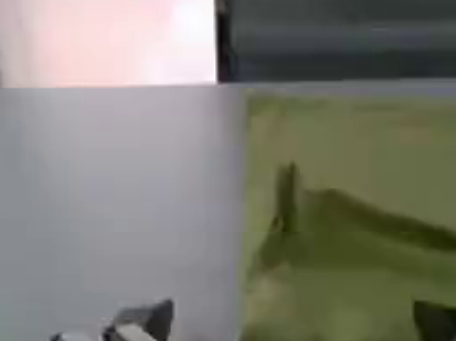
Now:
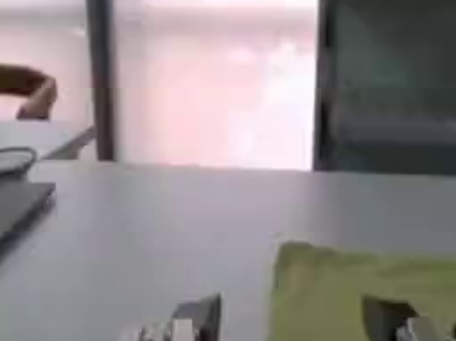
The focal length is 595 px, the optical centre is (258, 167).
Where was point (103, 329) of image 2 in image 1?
out of view
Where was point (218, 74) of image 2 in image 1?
out of view
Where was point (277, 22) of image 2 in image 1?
out of view
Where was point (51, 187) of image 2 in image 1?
out of view
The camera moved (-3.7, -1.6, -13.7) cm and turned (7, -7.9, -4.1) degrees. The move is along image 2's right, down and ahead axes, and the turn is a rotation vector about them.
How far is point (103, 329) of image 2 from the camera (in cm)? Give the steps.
Match in image 1: out of view, so can't triangulate
Estimated depth ≈ 37.7 cm
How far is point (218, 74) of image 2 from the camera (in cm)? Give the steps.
Match in image 1: out of view, so can't triangulate
Estimated depth ≈ 182.6 cm
